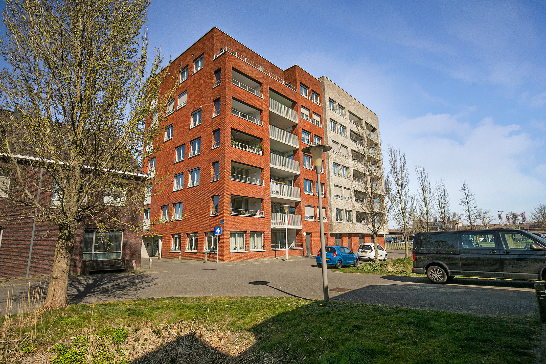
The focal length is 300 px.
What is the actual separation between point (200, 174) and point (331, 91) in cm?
2407

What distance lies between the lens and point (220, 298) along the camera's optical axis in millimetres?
8531

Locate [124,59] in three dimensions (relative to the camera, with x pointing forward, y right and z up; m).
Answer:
(7.28, -3.63, 3.00)

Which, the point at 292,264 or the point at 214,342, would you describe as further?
the point at 292,264

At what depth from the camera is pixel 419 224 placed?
132ft

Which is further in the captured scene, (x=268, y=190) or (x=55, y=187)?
(x=268, y=190)

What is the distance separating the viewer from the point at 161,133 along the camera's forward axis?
8180 millimetres

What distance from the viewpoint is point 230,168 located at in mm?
25672

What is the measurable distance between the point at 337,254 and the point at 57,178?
16.3 m

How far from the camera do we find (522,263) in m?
9.65

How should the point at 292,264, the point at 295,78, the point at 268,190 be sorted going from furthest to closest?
the point at 295,78, the point at 268,190, the point at 292,264

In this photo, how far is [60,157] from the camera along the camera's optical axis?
22.2ft

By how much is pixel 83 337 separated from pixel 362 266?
50.8ft

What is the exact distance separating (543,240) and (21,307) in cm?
1458

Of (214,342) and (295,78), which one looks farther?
(295,78)

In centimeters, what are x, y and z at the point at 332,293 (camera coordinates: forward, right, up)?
(933, 186, -350)

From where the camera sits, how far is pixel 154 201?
33.7m

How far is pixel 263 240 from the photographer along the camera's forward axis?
90.5 feet

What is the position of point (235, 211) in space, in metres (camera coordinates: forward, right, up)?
(26.33, -3.32, -2.63)

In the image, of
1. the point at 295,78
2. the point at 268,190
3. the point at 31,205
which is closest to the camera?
the point at 31,205

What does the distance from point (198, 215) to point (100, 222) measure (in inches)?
800

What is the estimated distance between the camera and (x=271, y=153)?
100.0 ft

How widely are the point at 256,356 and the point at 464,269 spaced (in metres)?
9.20
